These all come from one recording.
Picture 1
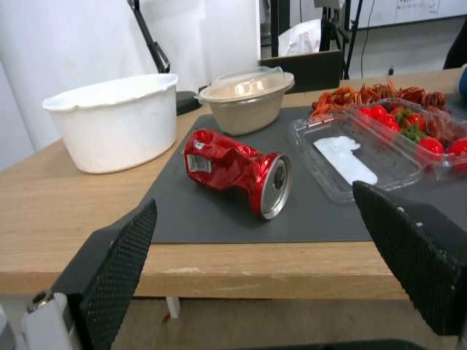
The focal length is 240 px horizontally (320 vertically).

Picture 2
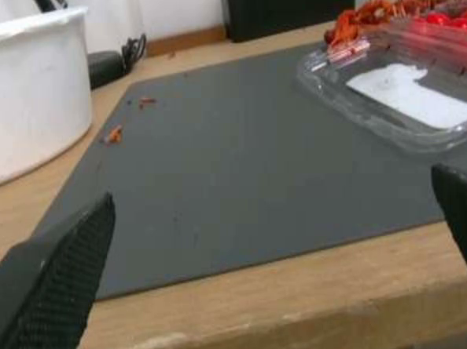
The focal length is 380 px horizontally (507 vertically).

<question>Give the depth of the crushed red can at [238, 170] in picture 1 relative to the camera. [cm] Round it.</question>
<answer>24 cm</answer>
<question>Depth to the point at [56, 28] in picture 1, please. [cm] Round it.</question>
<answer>78 cm</answer>
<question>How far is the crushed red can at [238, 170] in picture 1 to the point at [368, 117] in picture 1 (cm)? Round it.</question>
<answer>23 cm</answer>
